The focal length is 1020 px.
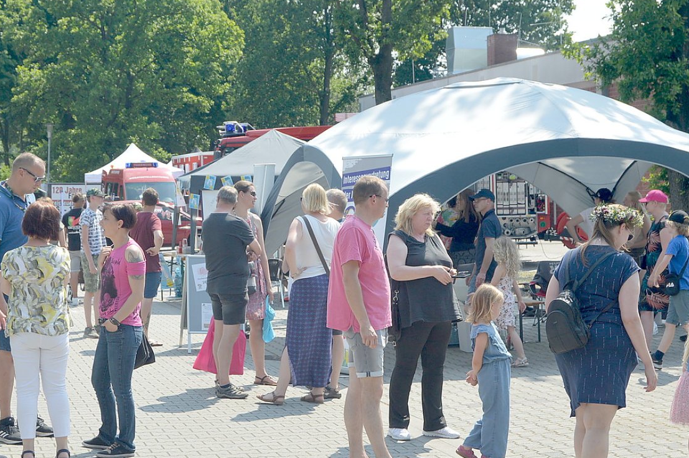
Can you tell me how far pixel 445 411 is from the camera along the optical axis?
878 centimetres

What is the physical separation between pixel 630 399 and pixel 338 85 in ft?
164

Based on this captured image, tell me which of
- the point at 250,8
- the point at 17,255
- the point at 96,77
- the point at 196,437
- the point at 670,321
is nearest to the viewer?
the point at 17,255

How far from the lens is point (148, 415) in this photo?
8.55 meters

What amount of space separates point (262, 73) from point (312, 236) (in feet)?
146

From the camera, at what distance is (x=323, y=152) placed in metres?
12.4

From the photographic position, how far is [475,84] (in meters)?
14.1

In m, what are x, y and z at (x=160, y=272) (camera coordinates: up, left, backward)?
(-0.52, 2.20, -12.13)

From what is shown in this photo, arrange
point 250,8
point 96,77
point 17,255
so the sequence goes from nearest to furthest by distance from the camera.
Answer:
point 17,255 → point 96,77 → point 250,8

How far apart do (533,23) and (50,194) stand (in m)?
39.8

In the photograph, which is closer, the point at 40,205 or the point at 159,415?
the point at 40,205

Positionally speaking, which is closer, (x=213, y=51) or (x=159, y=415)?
(x=159, y=415)

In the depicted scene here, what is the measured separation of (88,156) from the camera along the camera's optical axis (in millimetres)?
47398

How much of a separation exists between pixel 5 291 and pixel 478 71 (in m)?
32.8

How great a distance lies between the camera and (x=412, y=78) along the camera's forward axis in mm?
56165

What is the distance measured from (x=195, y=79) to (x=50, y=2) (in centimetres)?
771

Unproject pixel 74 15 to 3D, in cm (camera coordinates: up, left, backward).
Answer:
(1021, 1291, -4791)

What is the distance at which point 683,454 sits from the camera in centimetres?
720

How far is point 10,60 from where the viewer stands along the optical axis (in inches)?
2068

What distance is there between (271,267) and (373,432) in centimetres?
1101

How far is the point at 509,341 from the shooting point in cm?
1185

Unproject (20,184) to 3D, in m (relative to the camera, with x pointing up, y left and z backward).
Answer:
(0.31, 2.24, -6.94)

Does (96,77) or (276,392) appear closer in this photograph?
(276,392)
